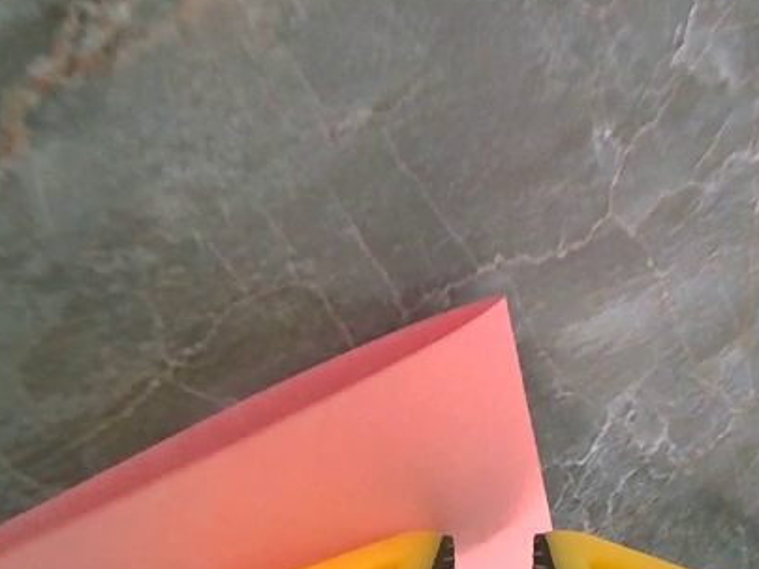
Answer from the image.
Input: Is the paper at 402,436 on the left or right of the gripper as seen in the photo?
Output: Left
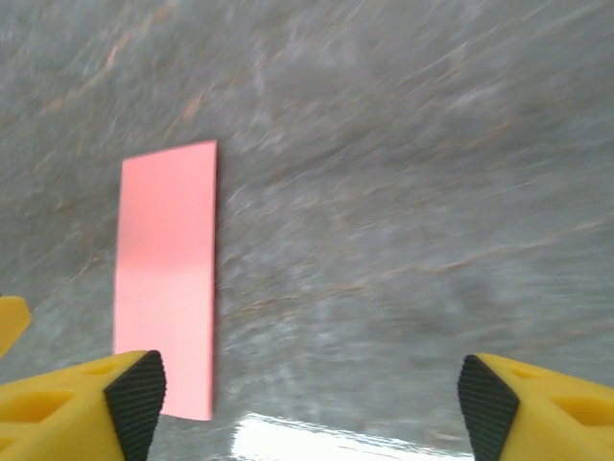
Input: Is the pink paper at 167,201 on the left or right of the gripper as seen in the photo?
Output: Left
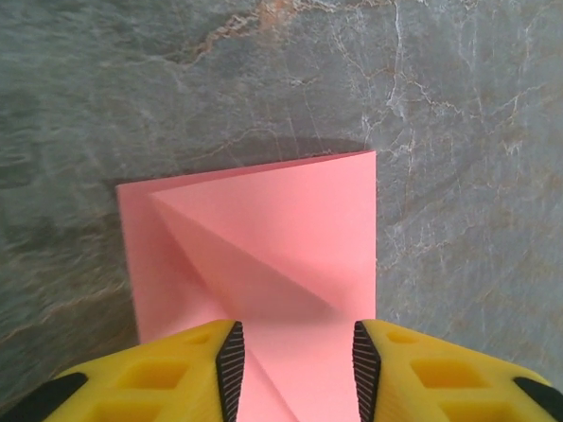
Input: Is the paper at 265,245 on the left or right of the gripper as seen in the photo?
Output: Left
